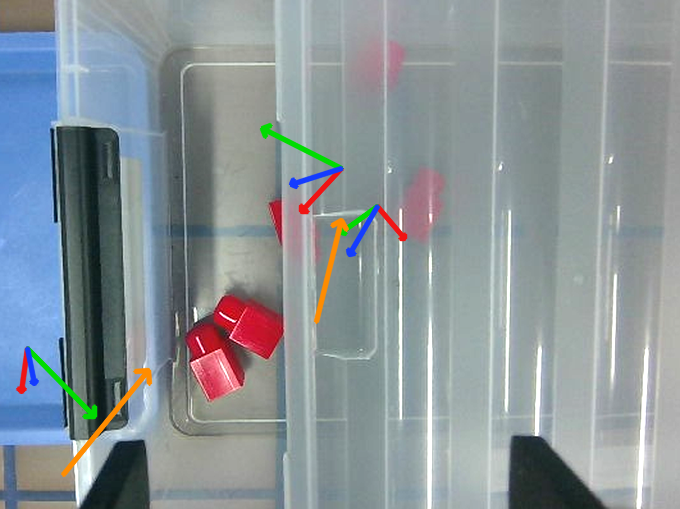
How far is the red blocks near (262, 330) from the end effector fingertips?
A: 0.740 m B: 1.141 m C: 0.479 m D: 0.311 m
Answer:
D: 0.311 m
